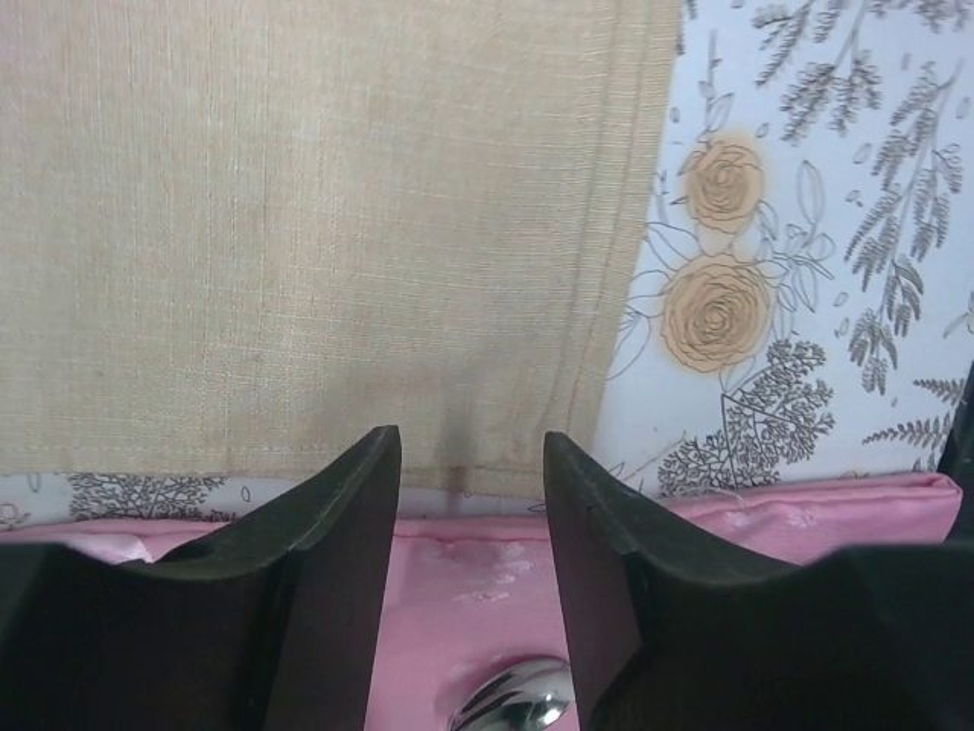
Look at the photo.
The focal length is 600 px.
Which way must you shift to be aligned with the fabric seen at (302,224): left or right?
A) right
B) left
B
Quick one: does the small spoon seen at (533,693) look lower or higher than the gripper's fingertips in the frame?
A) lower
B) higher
A
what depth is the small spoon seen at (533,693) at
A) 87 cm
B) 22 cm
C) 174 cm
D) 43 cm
B
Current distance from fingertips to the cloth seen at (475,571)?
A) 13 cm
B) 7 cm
B
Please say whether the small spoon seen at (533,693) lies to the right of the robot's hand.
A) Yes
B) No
A
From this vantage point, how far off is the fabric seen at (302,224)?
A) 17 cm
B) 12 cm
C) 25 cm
A
